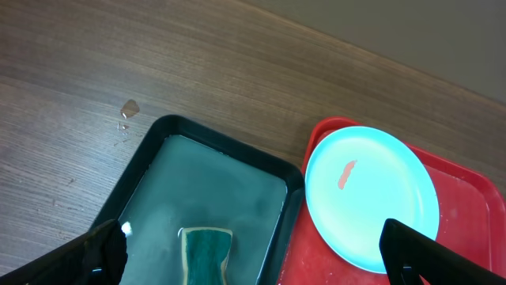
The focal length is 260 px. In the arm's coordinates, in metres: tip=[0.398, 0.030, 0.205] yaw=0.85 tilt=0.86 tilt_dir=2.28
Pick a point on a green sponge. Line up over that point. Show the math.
Green sponge: pixel (206, 244)
Where the gripper would land: (220, 244)
Offset right in the picture ≈ -0.014 m
Offset up in the picture ≈ 0.000 m
Picture right, in the arm's axes = (cos(yaw), sin(yaw)) = (cos(0.85), sin(0.85)) = (0.660, 0.751)
Picture up, in the arm's axes = (-sin(yaw), cos(yaw)) = (-0.751, 0.660)
Move = offset right * picture right + offset up * picture up = -0.014 * (0.660, 0.751) + 0.000 * (-0.751, 0.660) = (-0.009, -0.011) m
Goal = tip + move = (0.398, 0.030) + (-0.009, -0.011) = (0.389, 0.019) m
Distance to move = sqrt((-0.009)^2 + (-0.011)^2) = 0.014 m
Already lined up (within 0.02 m)? 0.014 < 0.02, so yes
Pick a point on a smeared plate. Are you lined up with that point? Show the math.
Smeared plate: pixel (362, 161)
Where the gripper would land: (220, 244)
Offset right in the picture ≈ 0.192 m
Offset up in the picture ≈ 0.110 m
Picture right, in the arm's axes = (cos(yaw), sin(yaw)) = (cos(0.85), sin(0.85)) = (0.660, 0.751)
Picture up, in the arm's axes = (-sin(yaw), cos(yaw)) = (-0.751, 0.660)
Move = offset right * picture right + offset up * picture up = 0.192 * (0.660, 0.751) + 0.110 * (-0.751, 0.660) = (0.044, 0.217) m
Goal = tip + move = (0.398, 0.030) + (0.044, 0.217) = (0.442, 0.247) m
Distance to move = sqrt(0.044^2 + 0.217^2) = 0.221 m
Lined up (within 0.02 m)? 0.221 >= 0.02, so no
